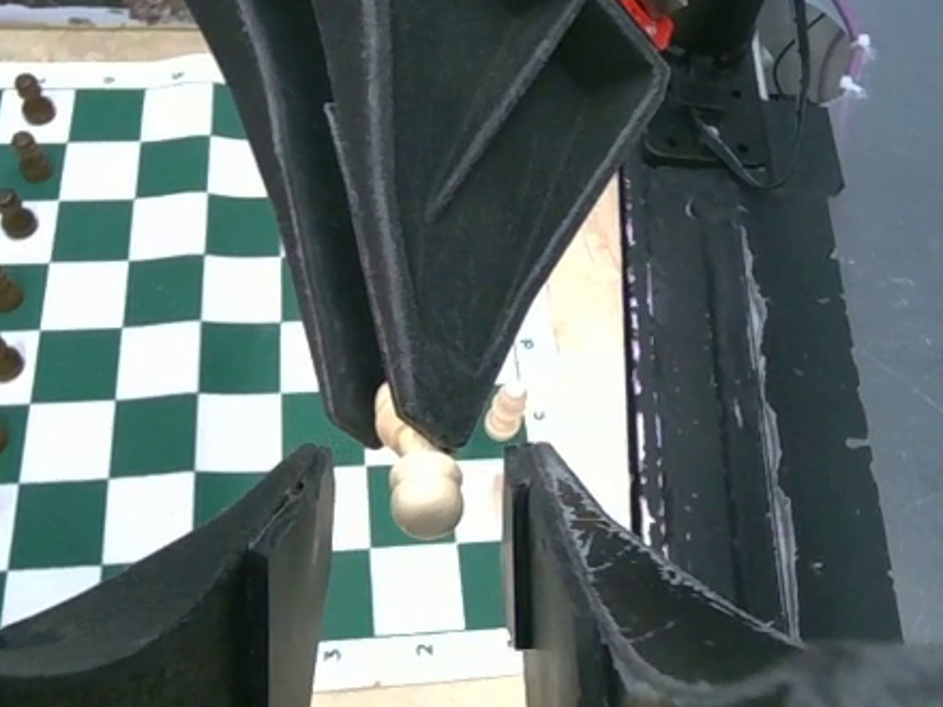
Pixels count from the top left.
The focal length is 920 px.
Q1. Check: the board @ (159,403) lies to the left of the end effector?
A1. yep

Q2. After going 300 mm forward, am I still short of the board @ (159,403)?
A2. nope

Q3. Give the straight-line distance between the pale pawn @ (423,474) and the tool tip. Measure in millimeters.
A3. 7 mm

